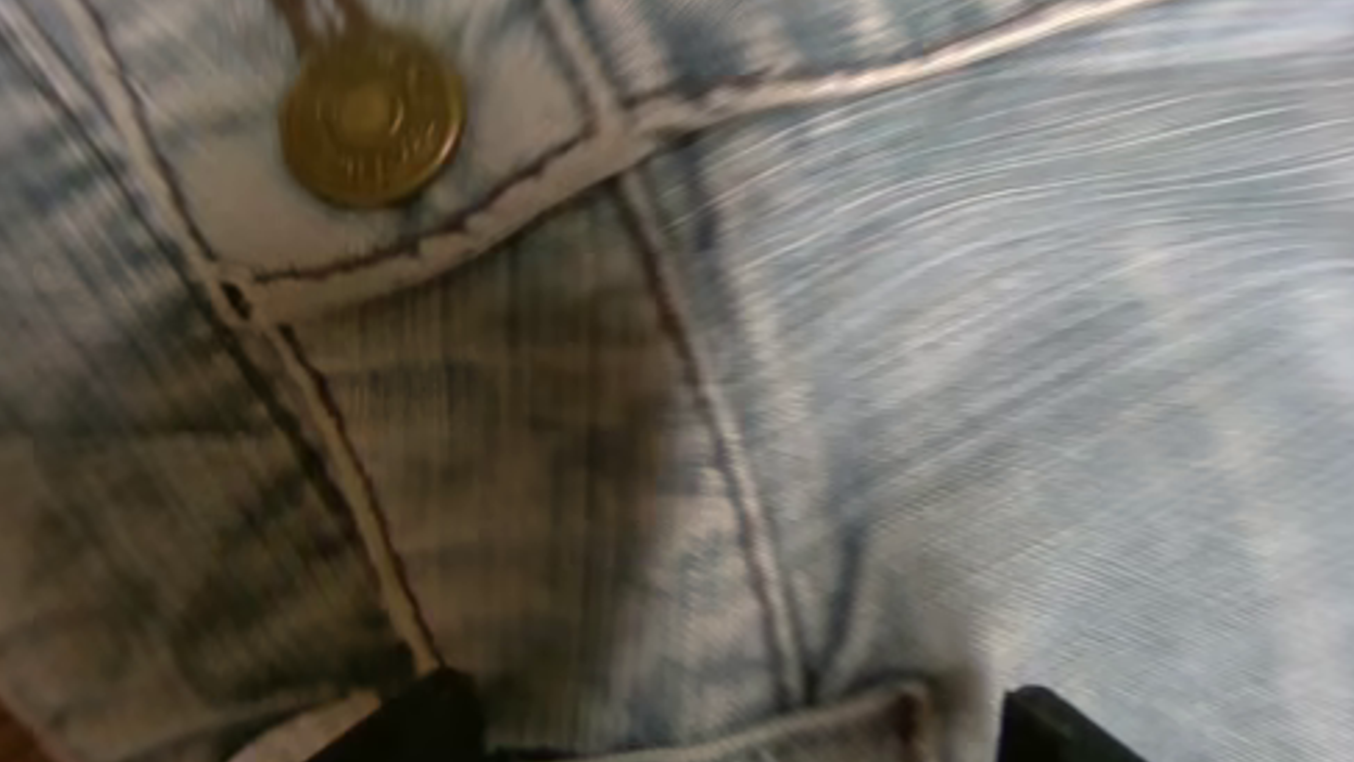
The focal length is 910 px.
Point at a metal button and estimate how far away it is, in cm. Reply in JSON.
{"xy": [371, 107], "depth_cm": 9.2}
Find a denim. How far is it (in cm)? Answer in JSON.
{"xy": [977, 326], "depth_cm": 11.5}
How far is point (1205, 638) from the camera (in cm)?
13.0
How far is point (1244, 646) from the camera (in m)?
0.132
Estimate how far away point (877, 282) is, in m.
0.111
